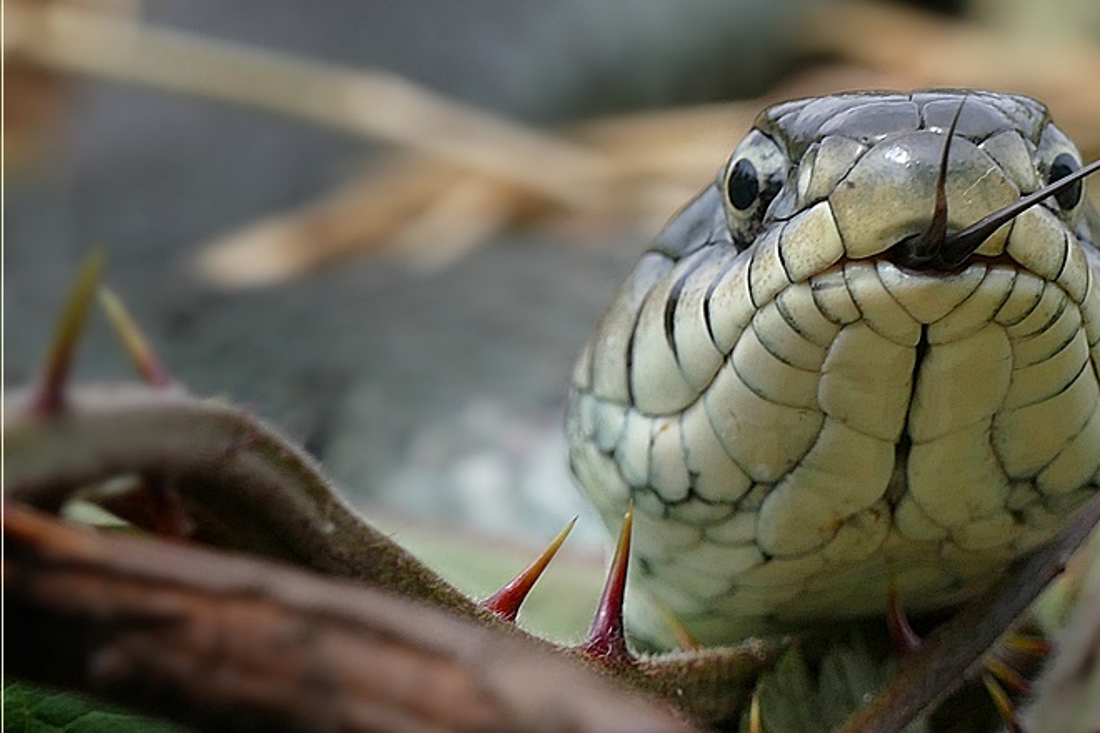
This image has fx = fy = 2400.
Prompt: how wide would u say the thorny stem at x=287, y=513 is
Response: 4 millimetres

